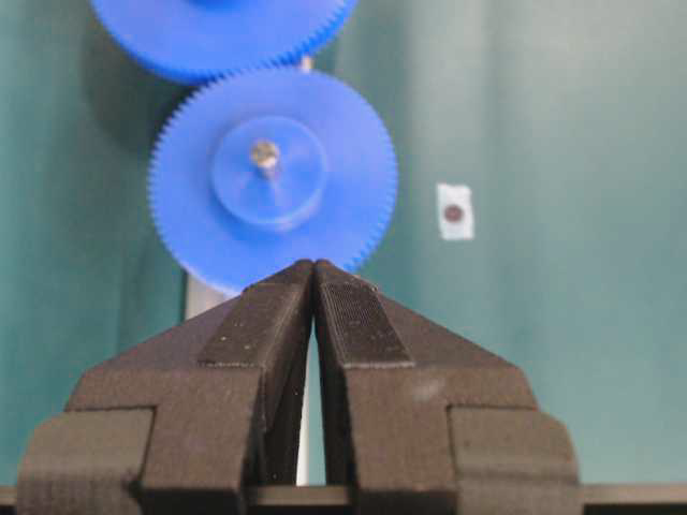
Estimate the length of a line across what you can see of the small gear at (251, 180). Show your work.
Actual size ≈ 12.4 cm
Edges: (149, 199), (394, 154)
Apparent size = sqrt((394 - 149)^2 + (199 - 154)^2) = 249 px
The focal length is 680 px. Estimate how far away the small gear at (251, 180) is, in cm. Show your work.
Distance = focal length * actual size / apparent size = 680 * 12.4 / 249 = 33.9 cm
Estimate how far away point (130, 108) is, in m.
0.417
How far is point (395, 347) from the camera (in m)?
0.093
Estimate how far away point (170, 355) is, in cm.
8.9
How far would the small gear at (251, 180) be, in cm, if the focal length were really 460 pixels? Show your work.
Distance = focal length * actual size / apparent size = 460 * 12.4 / 249 = 22.9 cm
